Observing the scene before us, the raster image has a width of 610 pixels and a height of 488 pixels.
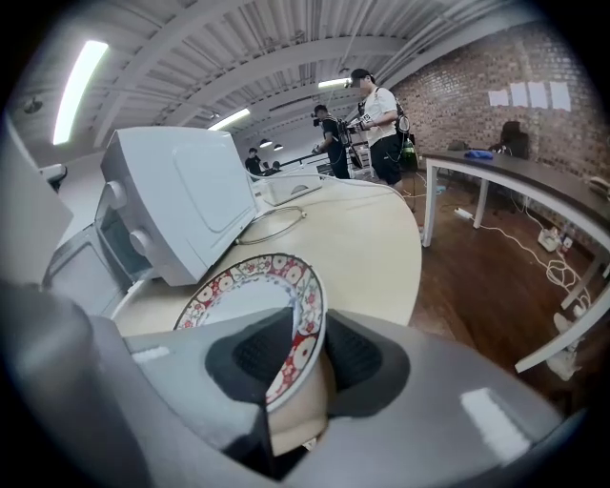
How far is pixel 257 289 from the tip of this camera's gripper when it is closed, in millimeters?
57

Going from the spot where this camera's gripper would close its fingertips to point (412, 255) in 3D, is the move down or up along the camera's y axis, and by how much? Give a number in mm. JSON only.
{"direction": "up", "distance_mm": 38}

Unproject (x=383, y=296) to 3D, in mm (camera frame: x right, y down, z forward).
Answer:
(61, 45, 106)

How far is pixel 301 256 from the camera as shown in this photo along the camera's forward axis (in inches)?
7.37

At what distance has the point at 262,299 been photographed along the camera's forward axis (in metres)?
0.133

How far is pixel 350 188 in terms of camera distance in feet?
1.355

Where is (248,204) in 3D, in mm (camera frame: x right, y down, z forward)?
(-156, -95, 352)

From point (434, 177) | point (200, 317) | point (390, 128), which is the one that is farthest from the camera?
point (390, 128)

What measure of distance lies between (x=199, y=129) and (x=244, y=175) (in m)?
0.164

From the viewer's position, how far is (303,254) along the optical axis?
0.190 meters

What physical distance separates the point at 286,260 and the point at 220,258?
188 millimetres

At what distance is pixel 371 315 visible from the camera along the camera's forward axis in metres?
0.096

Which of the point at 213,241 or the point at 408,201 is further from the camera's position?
the point at 408,201

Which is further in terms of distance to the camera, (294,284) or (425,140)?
(425,140)

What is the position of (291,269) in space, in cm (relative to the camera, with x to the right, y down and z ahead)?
(-1.7, 2.7, 13.8)

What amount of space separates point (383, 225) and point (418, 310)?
0.823 metres

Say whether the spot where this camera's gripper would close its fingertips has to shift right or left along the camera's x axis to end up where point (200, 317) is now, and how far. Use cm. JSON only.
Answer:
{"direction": "left", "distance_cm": 11.1}

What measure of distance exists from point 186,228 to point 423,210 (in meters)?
2.079

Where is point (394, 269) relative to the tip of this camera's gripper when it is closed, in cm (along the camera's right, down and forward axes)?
(8.8, -2.6, 1.8)

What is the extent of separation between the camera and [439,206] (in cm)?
138.5

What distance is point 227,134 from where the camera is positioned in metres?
0.289

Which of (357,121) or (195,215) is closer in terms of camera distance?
(195,215)

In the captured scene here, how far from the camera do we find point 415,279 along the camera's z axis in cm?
10.7

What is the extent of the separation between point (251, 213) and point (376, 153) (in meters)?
1.483

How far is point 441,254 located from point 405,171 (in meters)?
0.944

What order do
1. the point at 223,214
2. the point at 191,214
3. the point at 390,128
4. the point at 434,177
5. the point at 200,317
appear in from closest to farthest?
1. the point at 200,317
2. the point at 191,214
3. the point at 223,214
4. the point at 434,177
5. the point at 390,128

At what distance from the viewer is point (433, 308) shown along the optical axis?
63.4cm
